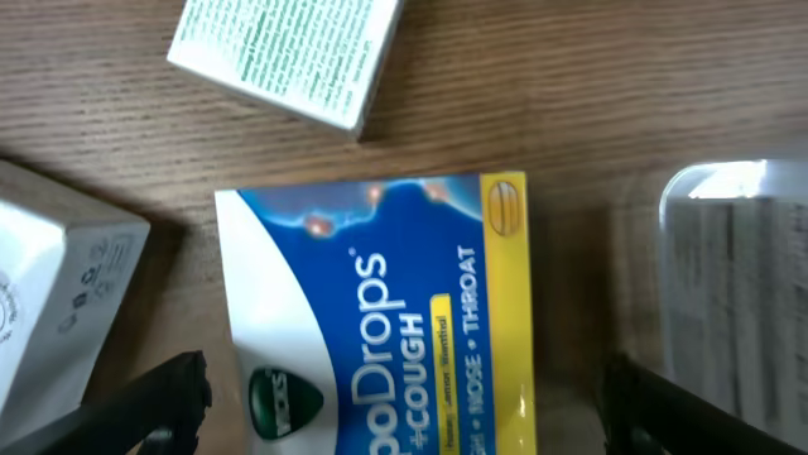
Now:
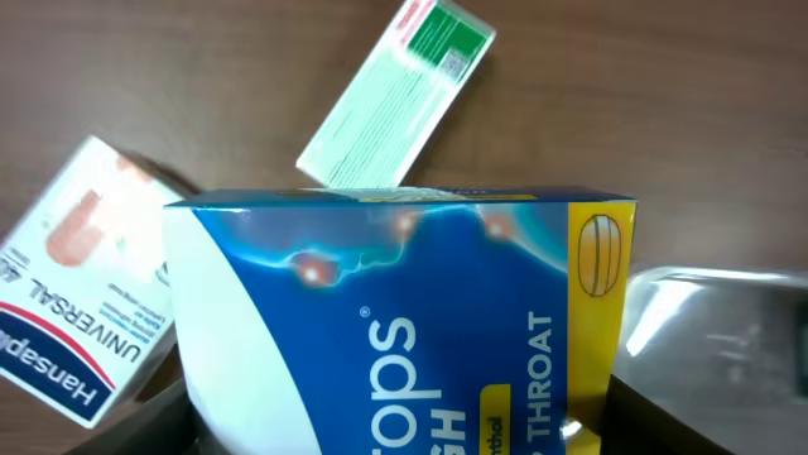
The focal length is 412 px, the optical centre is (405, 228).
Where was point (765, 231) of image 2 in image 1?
out of view
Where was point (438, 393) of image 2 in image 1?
moved
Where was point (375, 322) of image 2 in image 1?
moved
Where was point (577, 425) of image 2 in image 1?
moved
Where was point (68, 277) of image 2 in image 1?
out of view
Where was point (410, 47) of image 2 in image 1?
out of view
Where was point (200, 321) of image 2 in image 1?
moved
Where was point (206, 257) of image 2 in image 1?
moved
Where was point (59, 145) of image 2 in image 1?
out of view
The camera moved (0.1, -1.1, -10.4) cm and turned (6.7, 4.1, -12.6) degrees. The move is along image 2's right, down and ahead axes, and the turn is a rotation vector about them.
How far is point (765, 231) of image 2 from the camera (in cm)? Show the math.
Match in image 1: out of view, so can't triangulate
Depth by eye: about 27.1 cm
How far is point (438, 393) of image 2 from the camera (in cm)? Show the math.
Match in image 1: it moved, so can't triangulate
Depth by eye: about 6.9 cm
